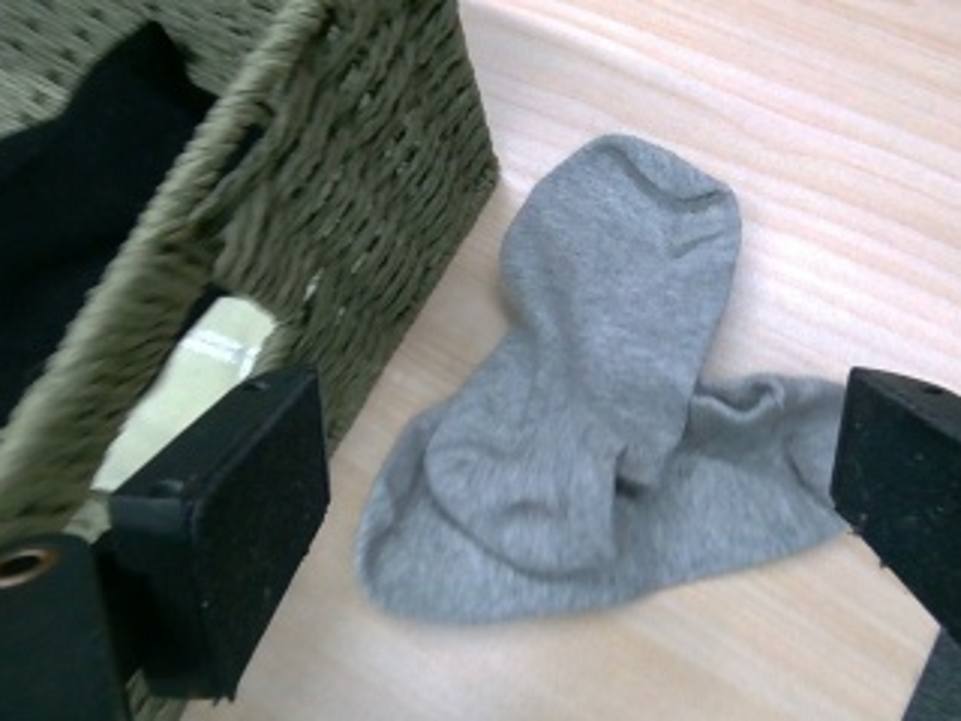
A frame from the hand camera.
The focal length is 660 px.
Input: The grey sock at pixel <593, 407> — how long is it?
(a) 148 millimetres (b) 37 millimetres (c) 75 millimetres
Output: a
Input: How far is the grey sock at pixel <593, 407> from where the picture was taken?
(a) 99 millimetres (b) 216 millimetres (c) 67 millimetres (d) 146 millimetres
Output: b
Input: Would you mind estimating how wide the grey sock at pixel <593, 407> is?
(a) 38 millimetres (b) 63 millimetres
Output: b
